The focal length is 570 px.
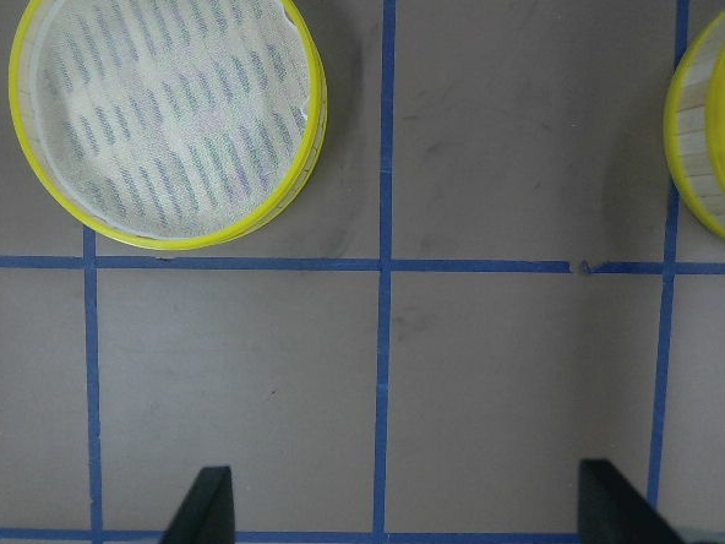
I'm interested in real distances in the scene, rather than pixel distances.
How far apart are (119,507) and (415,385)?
279 mm

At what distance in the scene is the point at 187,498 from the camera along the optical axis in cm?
12.9

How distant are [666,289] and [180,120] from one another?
0.420m

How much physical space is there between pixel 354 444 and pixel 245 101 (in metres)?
0.297

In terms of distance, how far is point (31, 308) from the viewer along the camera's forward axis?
47.3 cm

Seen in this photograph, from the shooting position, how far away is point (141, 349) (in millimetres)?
478

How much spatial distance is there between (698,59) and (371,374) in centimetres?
35.6

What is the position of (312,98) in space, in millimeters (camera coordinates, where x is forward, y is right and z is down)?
(392, -35, -121)

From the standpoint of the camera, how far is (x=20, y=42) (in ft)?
1.267

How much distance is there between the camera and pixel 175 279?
471 mm

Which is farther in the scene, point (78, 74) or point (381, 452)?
point (381, 452)

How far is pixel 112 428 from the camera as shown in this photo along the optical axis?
0.487 m

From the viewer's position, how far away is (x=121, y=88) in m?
0.428

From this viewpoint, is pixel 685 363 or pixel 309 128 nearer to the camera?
pixel 309 128

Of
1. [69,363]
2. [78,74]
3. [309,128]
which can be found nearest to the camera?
[309,128]

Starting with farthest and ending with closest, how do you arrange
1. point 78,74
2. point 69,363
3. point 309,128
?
point 69,363, point 78,74, point 309,128

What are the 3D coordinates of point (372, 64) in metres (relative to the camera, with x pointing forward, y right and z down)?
(0.451, 0.008, -0.167)

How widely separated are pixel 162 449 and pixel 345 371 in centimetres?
17.2

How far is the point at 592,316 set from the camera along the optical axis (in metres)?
0.478

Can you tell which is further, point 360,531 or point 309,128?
point 360,531

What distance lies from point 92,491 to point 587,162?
50.5cm

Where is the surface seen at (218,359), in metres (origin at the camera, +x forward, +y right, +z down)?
(0.480, -0.122, 0.074)

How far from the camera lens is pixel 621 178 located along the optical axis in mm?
465
